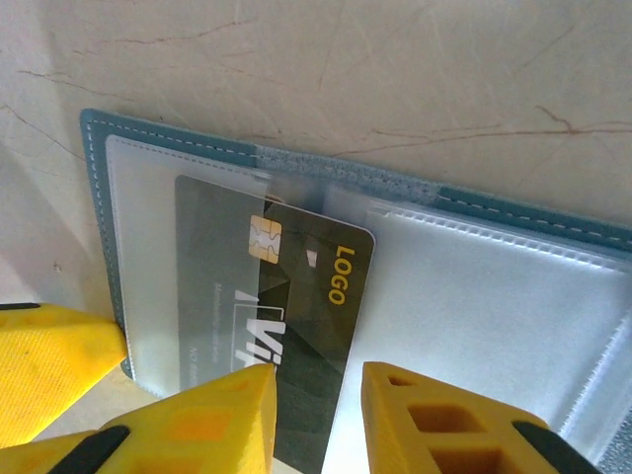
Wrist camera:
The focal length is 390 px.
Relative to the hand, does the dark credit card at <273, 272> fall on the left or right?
left
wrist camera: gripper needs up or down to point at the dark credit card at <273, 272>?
up
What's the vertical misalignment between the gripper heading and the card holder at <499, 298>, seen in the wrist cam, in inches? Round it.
1in up
